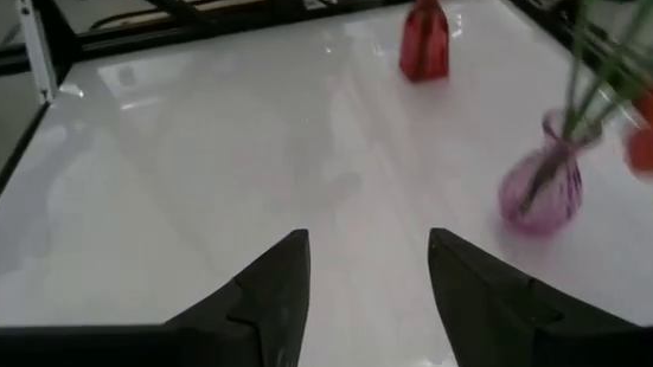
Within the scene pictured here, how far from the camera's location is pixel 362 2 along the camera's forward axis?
2.121 ft

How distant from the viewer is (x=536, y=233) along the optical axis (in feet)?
1.07

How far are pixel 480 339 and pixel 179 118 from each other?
492mm

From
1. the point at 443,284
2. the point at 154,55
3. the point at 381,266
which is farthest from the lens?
the point at 154,55

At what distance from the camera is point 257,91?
52.1 cm

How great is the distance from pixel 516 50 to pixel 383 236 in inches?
14.25

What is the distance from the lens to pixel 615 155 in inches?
14.75

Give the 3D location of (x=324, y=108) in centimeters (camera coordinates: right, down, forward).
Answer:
(-0.3, -9.5, 48.0)

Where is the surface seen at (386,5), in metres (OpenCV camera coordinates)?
(0.104, -0.307, 0.652)

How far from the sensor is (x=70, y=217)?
404 mm

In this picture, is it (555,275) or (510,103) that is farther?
(510,103)

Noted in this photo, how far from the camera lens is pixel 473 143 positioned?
409mm

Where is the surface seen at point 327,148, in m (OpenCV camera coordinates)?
(0.002, -0.039, 0.430)

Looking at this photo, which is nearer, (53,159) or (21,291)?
(21,291)

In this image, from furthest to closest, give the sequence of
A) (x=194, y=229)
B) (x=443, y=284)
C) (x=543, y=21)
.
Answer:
(x=543, y=21) → (x=194, y=229) → (x=443, y=284)

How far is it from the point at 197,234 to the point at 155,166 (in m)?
0.12

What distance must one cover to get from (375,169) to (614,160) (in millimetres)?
238

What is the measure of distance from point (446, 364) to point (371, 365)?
53 mm

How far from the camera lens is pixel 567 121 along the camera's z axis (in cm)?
25.3

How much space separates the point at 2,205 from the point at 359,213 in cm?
39.8

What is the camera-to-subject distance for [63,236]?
1.269 feet

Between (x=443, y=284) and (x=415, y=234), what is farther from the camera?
(x=415, y=234)

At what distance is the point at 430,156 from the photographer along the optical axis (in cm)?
40.3
